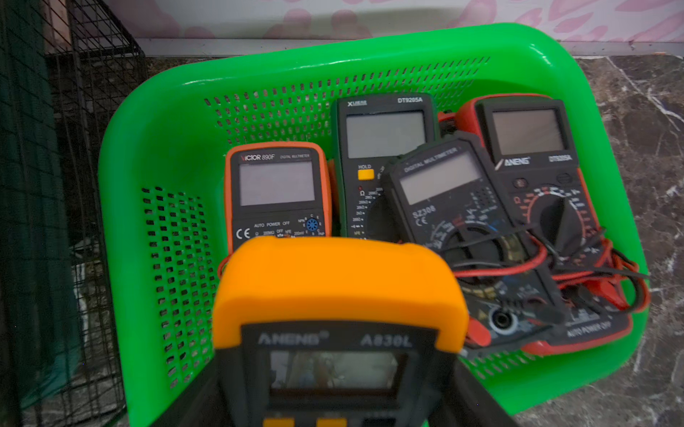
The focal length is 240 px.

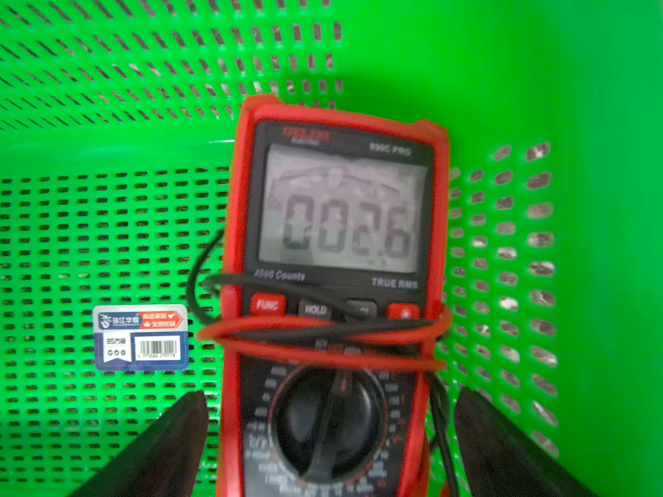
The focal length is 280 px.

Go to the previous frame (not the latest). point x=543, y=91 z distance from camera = 8.3 inches
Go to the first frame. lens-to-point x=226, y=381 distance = 2.2 inches
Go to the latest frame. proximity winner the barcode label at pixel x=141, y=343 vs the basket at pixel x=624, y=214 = the basket
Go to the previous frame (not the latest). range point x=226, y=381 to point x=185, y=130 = 7.1 inches
